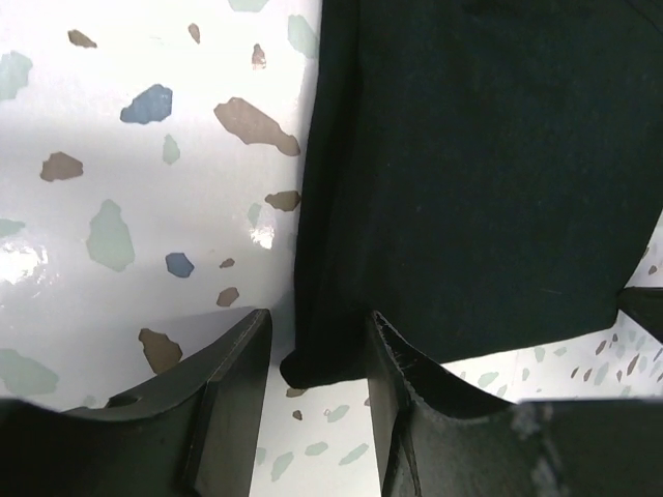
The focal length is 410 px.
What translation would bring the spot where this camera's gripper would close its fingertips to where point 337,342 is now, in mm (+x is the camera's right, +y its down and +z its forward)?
(8, 11, 11)

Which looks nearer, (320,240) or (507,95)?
(320,240)

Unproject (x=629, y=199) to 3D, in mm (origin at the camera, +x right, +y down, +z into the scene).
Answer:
(186, -34, 255)

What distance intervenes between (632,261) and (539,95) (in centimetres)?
16.4

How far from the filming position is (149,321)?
0.131 metres

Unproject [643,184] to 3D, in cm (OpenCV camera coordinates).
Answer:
(20.0, -4.4, 26.1)

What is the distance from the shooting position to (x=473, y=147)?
0.173 metres

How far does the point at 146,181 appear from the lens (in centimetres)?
12.0

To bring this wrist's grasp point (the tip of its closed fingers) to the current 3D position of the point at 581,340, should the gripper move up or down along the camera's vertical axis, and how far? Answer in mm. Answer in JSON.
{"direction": "down", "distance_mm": 38}

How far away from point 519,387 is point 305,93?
0.730ft

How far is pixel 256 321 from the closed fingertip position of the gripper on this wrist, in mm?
28

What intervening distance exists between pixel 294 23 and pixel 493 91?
89mm

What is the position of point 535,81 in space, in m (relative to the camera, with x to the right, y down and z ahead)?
(0.089, -0.077, 0.181)

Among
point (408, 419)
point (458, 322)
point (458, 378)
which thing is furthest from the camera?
point (458, 322)

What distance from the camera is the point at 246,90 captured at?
12.8cm

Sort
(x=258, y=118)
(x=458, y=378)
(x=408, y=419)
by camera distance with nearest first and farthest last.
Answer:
1. (x=408, y=419)
2. (x=458, y=378)
3. (x=258, y=118)

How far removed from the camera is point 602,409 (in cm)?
3.3

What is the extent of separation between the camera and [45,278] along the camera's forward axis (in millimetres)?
113

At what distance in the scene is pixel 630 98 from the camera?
225 mm

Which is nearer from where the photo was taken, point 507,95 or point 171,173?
point 171,173

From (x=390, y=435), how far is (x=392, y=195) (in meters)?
0.096

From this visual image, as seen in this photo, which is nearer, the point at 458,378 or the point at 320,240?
the point at 458,378

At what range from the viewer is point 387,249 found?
0.530 feet

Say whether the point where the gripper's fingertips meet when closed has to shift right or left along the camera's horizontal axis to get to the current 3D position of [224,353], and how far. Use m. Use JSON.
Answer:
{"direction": "left", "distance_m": 0.020}

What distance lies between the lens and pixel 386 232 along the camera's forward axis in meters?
0.159

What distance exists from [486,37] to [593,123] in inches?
3.70
